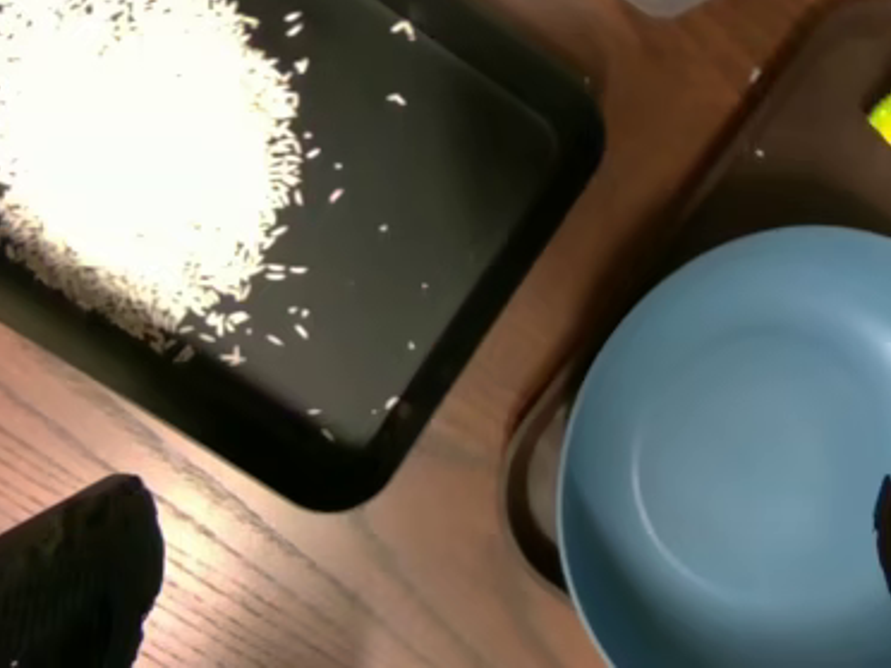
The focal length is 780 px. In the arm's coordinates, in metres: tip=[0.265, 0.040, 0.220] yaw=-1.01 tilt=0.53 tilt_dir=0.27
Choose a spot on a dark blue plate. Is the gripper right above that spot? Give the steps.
Dark blue plate: pixel (808, 369)
Spot straight below the gripper: (415, 347)
Gap right in the image: about 0.171 m
Gap up in the image: about -0.009 m
Image right, in the arm's axes = (cos(yaw), sin(yaw)) = (cos(-1.01), sin(-1.01)) = (0.532, -0.847)
Image up, in the arm's axes = (-sin(yaw), cos(yaw)) = (0.847, 0.532)
Move = gap right * image right + gap up * image up = 0.171 * (0.532, -0.847) + (-0.009) * (0.847, 0.532) = (0.083, -0.150) m
New position = tip + move = (0.265, 0.040) + (0.083, -0.150) = (0.348, -0.110) m
Distance to move = sqrt(0.083^2 + (-0.150)^2) = 0.171 m
Lined up (within 0.02 m)? 0.171 >= 0.02, so no
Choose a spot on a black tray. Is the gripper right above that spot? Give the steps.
Black tray: pixel (468, 166)
Spot straight below the gripper: (415, 347)
Gap right in the image: about 0.020 m
Gap up in the image: about 0.076 m
Image right, in the arm's axes = (cos(yaw), sin(yaw)) = (cos(-1.01), sin(-1.01)) = (0.532, -0.847)
Image up, in the arm's axes = (-sin(yaw), cos(yaw)) = (0.847, 0.532)
Move = gap right * image right + gap up * image up = 0.020 * (0.532, -0.847) + 0.076 * (0.847, 0.532) = (0.075, 0.023) m
New position = tip + move = (0.265, 0.040) + (0.075, 0.023) = (0.340, 0.063) m
Distance to move = sqrt(0.075^2 + 0.023^2) = 0.078 m
Lined up (within 0.02 m)? 0.078 >= 0.02, so no
